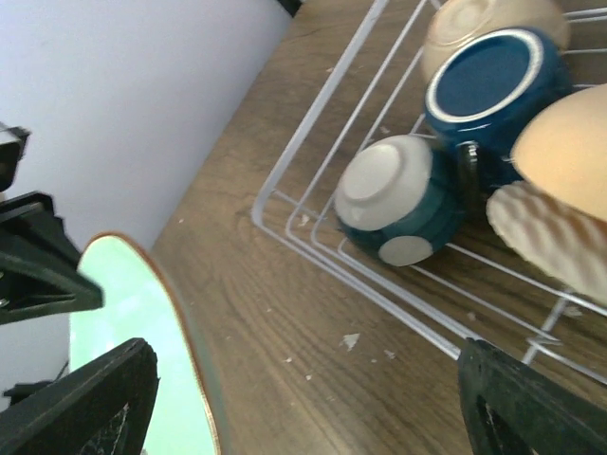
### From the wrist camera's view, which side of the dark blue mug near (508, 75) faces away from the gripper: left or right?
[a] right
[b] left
a

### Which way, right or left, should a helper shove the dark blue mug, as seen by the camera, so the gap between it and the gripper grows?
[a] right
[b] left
a

